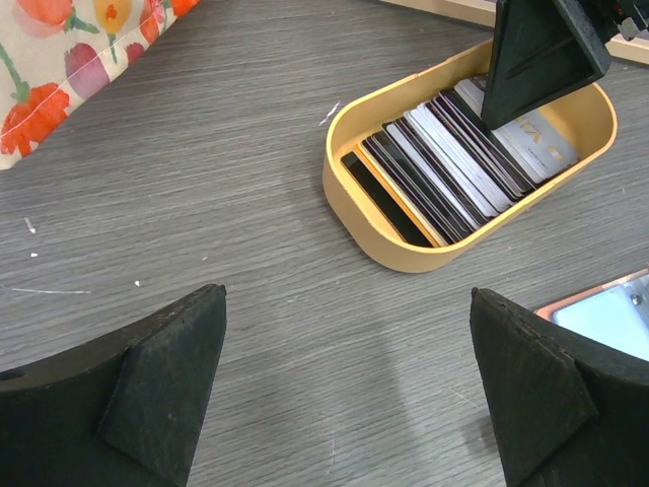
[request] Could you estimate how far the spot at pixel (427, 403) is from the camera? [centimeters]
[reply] Approx. 22.7 cm
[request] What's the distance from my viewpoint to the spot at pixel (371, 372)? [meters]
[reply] Approx. 0.231 m
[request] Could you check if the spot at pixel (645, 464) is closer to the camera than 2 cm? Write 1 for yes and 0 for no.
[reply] 0
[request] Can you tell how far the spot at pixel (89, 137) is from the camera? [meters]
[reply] Approx. 0.271 m
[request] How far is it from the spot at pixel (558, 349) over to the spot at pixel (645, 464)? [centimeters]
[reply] Approx. 2.9 cm
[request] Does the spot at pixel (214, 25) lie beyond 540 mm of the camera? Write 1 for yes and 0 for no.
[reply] 0
